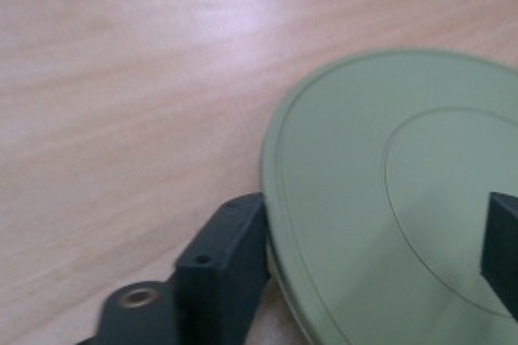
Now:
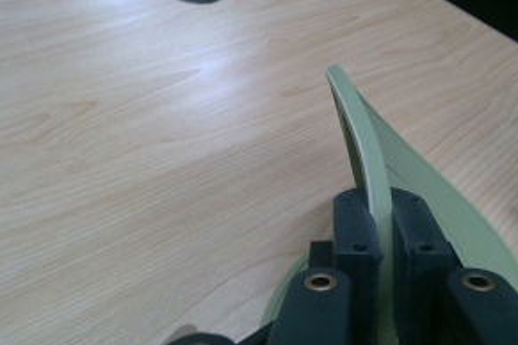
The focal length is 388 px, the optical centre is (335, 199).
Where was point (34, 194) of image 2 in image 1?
[45, 50]
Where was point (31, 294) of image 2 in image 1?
[37, 164]
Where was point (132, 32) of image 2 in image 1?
out of view
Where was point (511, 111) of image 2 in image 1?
out of view
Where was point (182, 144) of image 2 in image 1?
[229, 13]
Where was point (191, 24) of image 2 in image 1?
out of view
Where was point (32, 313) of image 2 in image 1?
[39, 188]
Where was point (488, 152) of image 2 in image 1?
out of view
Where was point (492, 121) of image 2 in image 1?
out of view
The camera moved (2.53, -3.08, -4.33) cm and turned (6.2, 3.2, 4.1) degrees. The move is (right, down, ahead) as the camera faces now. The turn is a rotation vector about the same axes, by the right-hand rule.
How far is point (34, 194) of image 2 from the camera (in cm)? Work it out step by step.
Match in image 1: (45, 50)
Lens distortion: small
With the camera's turn undone = (45, 50) rotated by (-6.2, -3.2, -4.1) degrees = (11, 113)
Shift in y = 113 - 194 = -81 px
Pixels from centre = 113 - 199 = -86 px
Depth = (focal length * move down - pixels from centre * move ahead) / shift = (388 * (-3.08) - (-86) * (-4.33)) / (-81) = (-1195.04 - 372.38) / (-81) = -1567.42 / (-81) = 19.4 cm
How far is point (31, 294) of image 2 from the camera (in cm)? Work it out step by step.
Match in image 1: (37, 164)
Lens distortion: small
With the camera's turn undone = (37, 164) rotated by (-6.2, -3.2, -4.1) degrees = (1, 229)
Shift in y = 229 - 294 = -65 px
Pixels from centre = 229 - 199 = 30 px
Depth = (focal length * move down - pixels from centre * move ahead) / shift = (388 * (-3.08) - 30 * (-4.33)) / (-65) = (-1195.04 - (-129.9)) / (-65) = -1065.14 / (-65) = 16.4 cm
